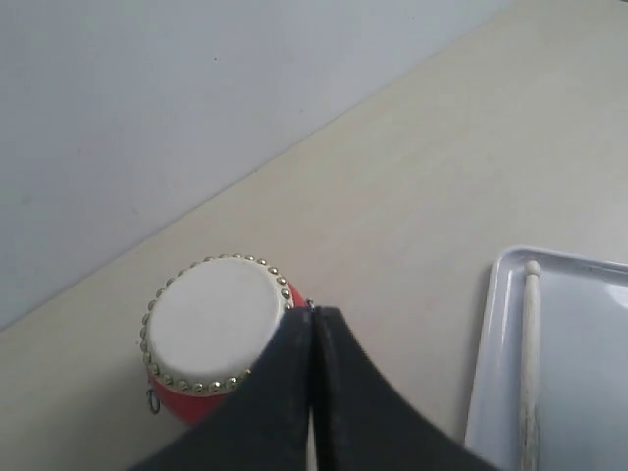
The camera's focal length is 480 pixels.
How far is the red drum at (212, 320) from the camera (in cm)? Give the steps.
True span ≈ 13.1 cm
Endpoints: (153, 388), (265, 262)
Span in pixels = √((265 − 153)² + (388 − 262)²) = 169 px
Depth = focal length × true span ÷ span in pixels = 480 × 13.1 ÷ 169 = 37.2 cm
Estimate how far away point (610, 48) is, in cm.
71.2
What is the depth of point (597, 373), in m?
0.409
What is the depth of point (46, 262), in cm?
54.0
